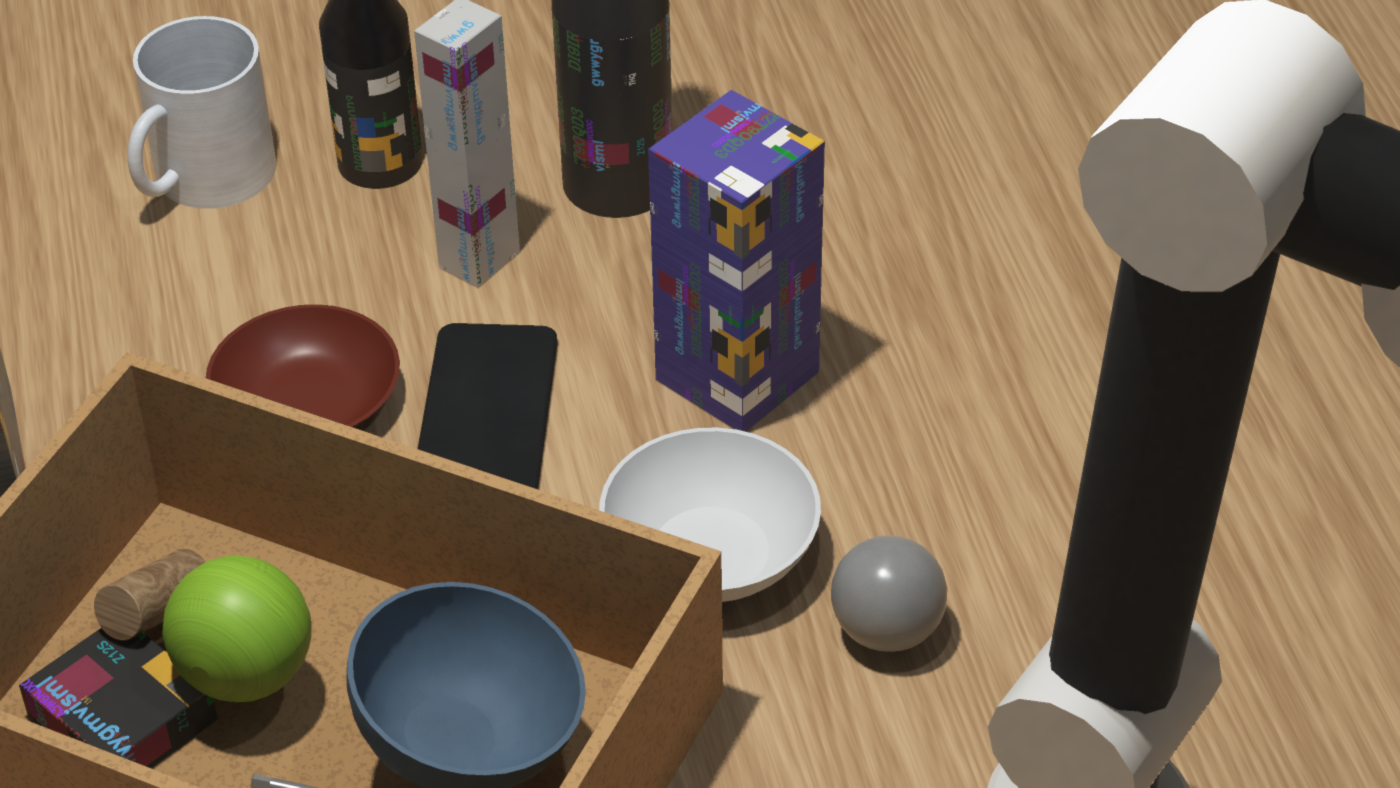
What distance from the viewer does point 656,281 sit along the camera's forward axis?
1.715 m

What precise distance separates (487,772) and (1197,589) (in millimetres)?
379

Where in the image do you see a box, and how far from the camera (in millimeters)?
[468,140], 1757 millimeters

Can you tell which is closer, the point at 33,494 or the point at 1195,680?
the point at 1195,680

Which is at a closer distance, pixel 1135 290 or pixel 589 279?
pixel 1135 290

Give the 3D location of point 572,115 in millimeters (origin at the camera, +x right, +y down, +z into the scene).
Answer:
(-84, -183, 1841)

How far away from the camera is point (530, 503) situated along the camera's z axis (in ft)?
5.070

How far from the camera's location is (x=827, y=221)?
6.183 feet

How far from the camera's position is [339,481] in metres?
1.609

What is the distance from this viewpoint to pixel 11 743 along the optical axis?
1443 mm

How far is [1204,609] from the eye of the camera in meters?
1.638

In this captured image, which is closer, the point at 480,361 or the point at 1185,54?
the point at 1185,54

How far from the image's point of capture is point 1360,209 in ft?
3.736

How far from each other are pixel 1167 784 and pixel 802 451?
343 mm

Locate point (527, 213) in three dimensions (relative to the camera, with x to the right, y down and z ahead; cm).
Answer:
(-11.7, -12.2, 189.4)

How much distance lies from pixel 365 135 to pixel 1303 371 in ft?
2.087

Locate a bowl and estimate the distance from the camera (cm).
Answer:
(311,361), 178.9 cm

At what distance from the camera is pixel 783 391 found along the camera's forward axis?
1757 mm

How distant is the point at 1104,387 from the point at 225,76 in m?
0.861
